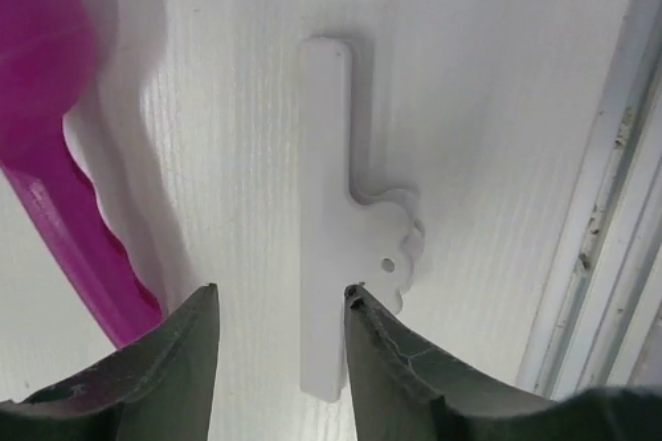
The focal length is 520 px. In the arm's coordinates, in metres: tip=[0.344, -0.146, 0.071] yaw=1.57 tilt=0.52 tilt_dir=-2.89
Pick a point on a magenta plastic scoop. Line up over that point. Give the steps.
Magenta plastic scoop: at (13, 31)
Going straight down, the gripper lands at: (304, 223)
Gap right in the image ≈ -0.086 m
Gap up in the image ≈ 0.072 m
Image right, in the arm's axes = (cos(yaw), sin(yaw)) = (cos(1.57), sin(1.57)) = (0.001, 1.000)
Image up, in the arm's axes = (-sin(yaw), cos(yaw)) = (-1.000, 0.001)
Move = gap right × image right + gap up × image up = -0.086 × (0.001, 1.000) + 0.072 × (-1.000, 0.001) = (-0.072, -0.086) m
New position = tip + move = (0.344, -0.146) + (-0.072, -0.086) = (0.272, -0.232) m
Distance to move = √((-0.072)² + (-0.086)²) = 0.112 m
Already lined up (within 0.02 m)? 0.112 ≥ 0.02, so no
